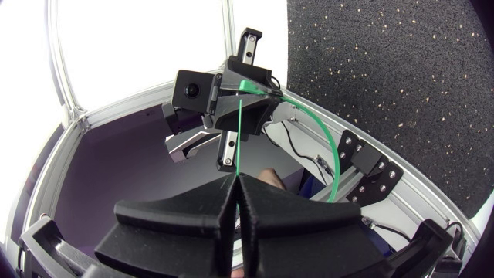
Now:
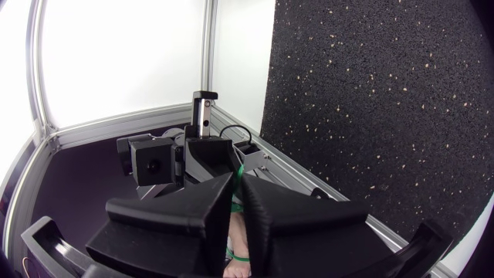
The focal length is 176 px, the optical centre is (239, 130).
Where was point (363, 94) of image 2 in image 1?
[376, 30]
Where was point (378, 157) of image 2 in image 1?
[402, 91]
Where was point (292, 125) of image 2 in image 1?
[316, 71]
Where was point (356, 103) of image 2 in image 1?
[372, 39]
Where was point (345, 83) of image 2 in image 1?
[358, 23]
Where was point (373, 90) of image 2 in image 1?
[385, 26]
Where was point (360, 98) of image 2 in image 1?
[374, 34]
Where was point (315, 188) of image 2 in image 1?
[344, 130]
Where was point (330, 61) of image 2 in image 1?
[342, 5]
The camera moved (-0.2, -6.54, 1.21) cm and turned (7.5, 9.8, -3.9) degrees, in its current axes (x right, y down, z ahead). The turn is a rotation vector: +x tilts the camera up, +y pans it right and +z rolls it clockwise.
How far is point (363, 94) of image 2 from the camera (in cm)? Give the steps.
Same point in image 1: (376, 30)
Lens distortion: too large to triangulate
Estimated depth ≈ 23.9 cm
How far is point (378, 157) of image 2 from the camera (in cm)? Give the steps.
Same point in image 1: (402, 91)
Lens distortion: too large to triangulate
Estimated depth ≈ 23.0 cm
